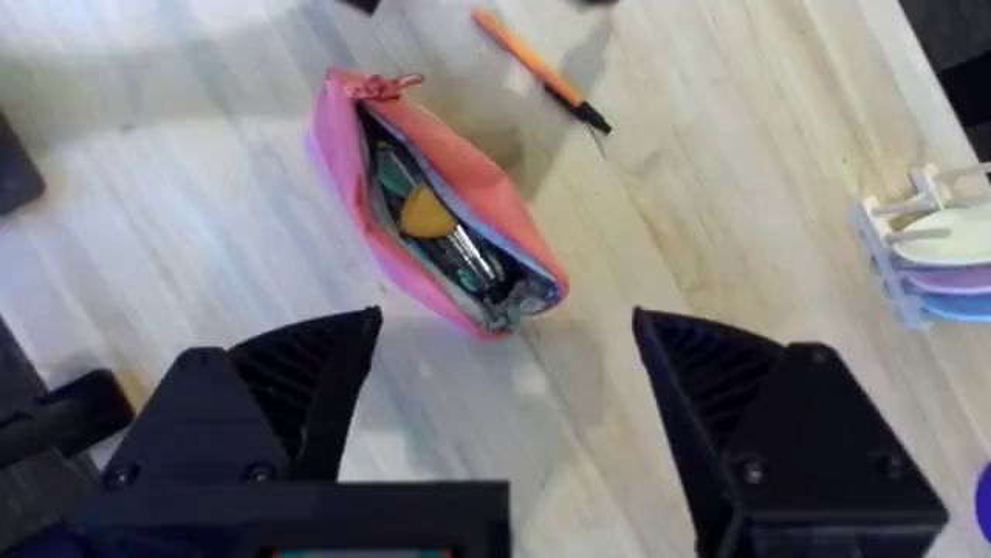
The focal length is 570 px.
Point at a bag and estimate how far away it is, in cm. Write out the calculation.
Location: (435, 219)
Endpoints: (349, 70), (513, 330)
Size in the image = sqrt((513 - 349)^2 + (330 - 70)^2) = 307 px
Actual size ≈ 20.9 cm
Distance from the camera = focal length * actual size / size in the image = 570 * 20.9 / 307 = 38.8 cm
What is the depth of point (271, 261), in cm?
42.8
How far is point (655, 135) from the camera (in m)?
0.475
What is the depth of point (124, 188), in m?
0.413
